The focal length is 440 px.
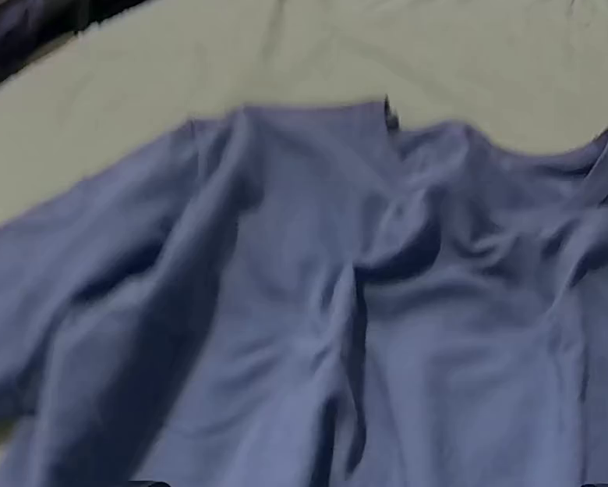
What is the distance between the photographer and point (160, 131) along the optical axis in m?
0.359

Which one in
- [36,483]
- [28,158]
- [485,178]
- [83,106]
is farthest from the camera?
[83,106]

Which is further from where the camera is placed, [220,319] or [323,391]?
[220,319]

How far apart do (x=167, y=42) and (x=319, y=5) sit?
20.5cm

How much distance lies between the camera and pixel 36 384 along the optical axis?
18.6 centimetres

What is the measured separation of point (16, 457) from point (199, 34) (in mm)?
509

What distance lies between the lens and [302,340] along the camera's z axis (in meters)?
0.196

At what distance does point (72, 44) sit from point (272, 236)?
59.4cm

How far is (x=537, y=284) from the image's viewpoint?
0.202 m

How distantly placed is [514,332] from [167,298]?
162 mm

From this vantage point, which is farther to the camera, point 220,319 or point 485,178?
point 485,178

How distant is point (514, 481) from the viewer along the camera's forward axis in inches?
5.58

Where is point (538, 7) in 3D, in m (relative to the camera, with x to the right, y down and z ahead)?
(0.319, -0.350, 0.522)

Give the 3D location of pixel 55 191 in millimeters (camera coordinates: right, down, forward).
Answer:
(-200, -44, 325)

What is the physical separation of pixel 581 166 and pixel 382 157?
0.420 ft

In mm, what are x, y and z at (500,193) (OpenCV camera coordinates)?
(114, -31, 242)

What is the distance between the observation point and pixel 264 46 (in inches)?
18.21

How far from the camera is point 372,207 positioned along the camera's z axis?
245 millimetres

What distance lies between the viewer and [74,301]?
20.6 centimetres

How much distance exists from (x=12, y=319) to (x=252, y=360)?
0.443 ft

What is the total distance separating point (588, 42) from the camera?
0.431 metres

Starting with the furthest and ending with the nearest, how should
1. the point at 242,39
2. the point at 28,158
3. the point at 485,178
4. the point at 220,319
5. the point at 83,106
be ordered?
the point at 242,39
the point at 83,106
the point at 28,158
the point at 485,178
the point at 220,319

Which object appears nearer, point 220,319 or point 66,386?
point 66,386
